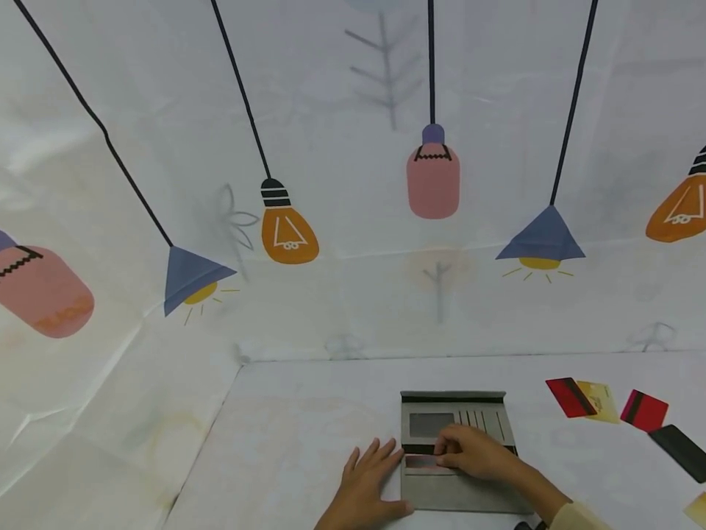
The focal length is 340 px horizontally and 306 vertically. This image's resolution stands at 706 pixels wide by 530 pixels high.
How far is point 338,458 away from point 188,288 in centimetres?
41.4

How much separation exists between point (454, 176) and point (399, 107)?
0.420ft

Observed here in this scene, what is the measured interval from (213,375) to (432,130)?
65.1cm

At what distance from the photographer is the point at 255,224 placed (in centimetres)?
58.2

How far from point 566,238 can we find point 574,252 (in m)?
0.037

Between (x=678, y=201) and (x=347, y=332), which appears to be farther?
(x=347, y=332)

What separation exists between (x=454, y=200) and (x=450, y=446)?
17.50 inches

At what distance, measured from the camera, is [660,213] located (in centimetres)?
47.9

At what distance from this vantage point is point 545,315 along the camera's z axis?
24.59 inches

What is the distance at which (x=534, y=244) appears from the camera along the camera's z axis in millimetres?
536

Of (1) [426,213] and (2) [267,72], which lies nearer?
(2) [267,72]

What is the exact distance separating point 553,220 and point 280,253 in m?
0.454

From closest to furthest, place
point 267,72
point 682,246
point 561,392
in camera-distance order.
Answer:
point 267,72
point 682,246
point 561,392

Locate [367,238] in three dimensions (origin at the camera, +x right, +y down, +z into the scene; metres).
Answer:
(0.025, -0.049, 0.563)

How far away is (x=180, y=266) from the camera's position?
581mm

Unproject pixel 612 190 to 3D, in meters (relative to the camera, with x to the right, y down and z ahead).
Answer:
(0.377, -0.121, 0.466)

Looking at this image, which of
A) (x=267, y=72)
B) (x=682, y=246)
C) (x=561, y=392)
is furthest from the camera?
(x=561, y=392)

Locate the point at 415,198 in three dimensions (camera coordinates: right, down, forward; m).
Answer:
(0.096, -0.113, 0.509)

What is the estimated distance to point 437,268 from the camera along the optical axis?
58.7 cm

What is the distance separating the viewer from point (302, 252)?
59.5 centimetres

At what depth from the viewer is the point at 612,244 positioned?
518 millimetres

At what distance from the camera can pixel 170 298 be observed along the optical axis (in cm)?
58.4

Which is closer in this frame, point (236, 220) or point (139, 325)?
point (139, 325)
